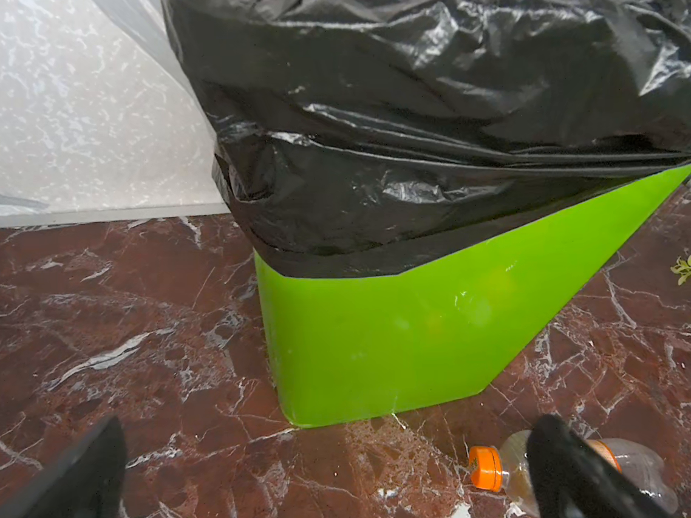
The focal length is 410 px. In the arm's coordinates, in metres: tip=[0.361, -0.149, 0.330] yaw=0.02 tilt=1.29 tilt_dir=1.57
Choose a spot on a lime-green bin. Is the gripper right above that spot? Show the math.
Lime-green bin: pixel (381, 345)
Spot straight below the gripper: below the picture
Error right in the picture ≈ 0.053 m
Error up in the picture ≈ 0.119 m
Picture right, in the arm's axes = (cos(yaw), sin(yaw)) = (cos(0.02), sin(0.02)) = (1.000, 0.020)
Picture up, in the arm's axes = (-sin(yaw), cos(yaw)) = (-0.020, 1.000)
Move = error right × picture right + error up × picture up = 0.053 × (1.000, 0.020) + 0.119 × (-0.020, 1.000) = (0.051, 0.120) m
New position = tip + move = (0.361, -0.149) + (0.051, 0.120) = (0.412, -0.029) m
Length of the move = √(0.051² + 0.120²) = 0.130 m
Lined up (within 0.02 m)? 0.130 ≥ 0.02, so no
